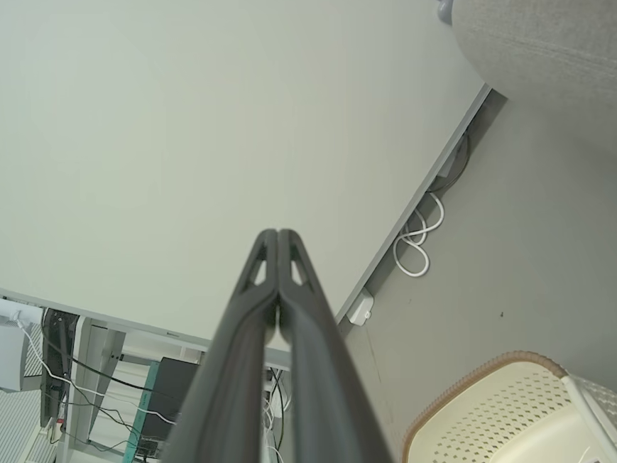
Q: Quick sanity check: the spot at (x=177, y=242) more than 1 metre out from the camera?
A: no
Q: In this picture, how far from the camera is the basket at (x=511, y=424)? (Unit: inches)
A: 19.4
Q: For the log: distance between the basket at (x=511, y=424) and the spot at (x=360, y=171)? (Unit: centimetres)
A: 50.6
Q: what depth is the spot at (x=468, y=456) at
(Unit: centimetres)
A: 52.2
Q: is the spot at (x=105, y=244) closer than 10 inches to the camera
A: no
